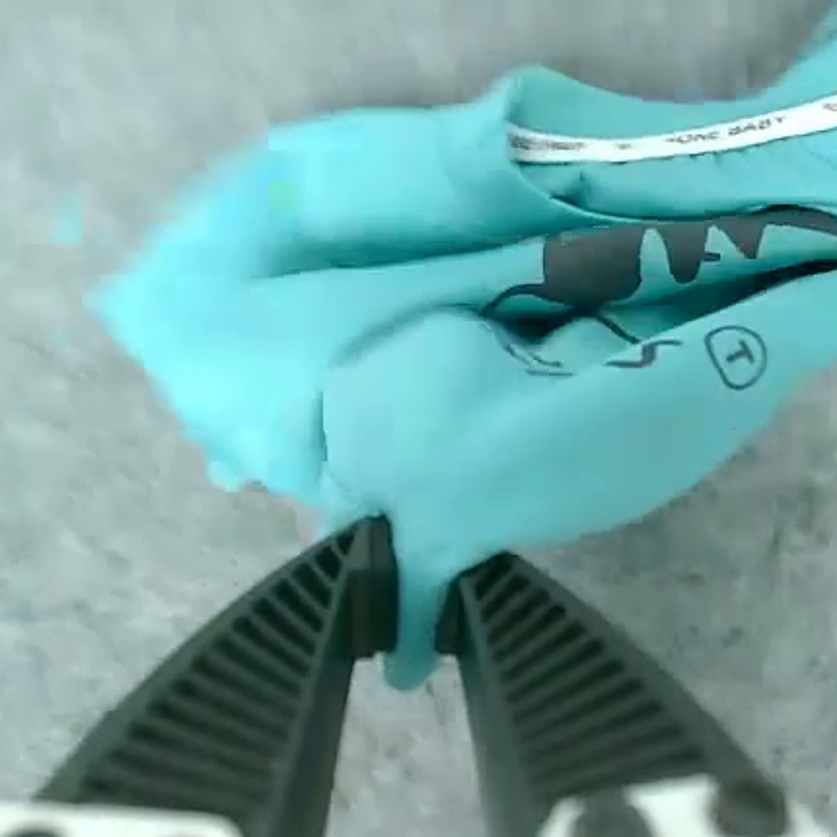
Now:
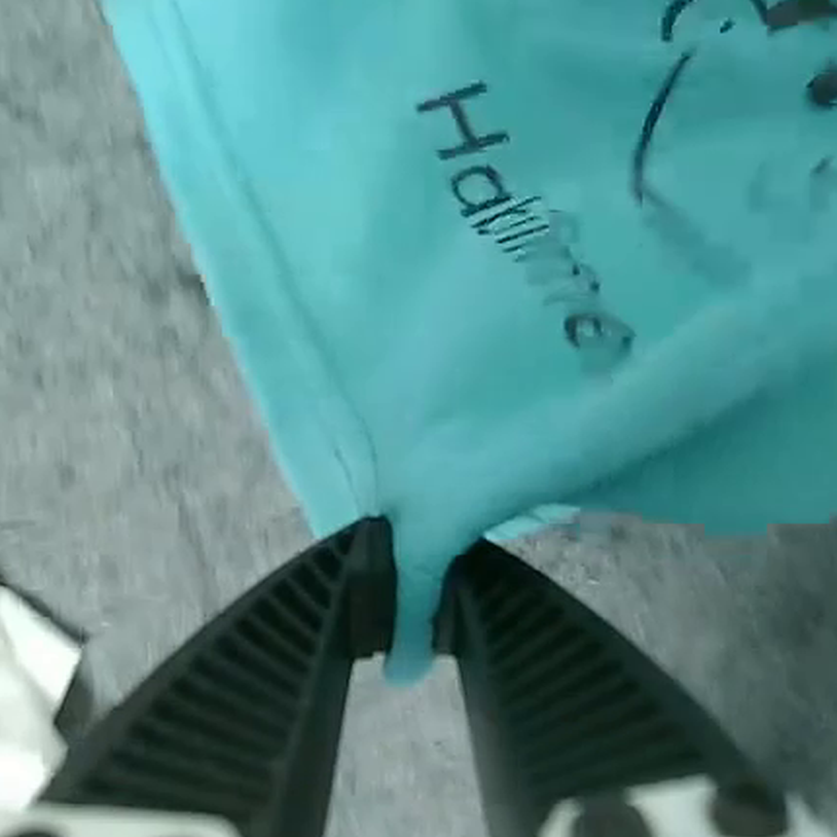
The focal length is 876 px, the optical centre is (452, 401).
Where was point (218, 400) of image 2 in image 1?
hidden
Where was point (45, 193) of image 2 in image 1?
out of view
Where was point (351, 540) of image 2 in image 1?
on the gripper
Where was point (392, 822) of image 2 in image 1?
out of view
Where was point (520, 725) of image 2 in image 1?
on the gripper
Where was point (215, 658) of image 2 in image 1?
on the gripper
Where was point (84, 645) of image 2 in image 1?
out of view
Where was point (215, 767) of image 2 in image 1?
on the gripper
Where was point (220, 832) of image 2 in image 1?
on the gripper
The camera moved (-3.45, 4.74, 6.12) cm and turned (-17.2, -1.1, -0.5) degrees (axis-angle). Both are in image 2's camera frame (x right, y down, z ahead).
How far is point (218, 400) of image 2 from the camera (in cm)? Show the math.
Same point in image 1: hidden, so can't triangulate
Estimated depth ≈ 25.0 cm
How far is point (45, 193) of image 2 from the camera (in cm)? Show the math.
Same point in image 1: out of view, so can't triangulate
Estimated depth ≈ 24.3 cm
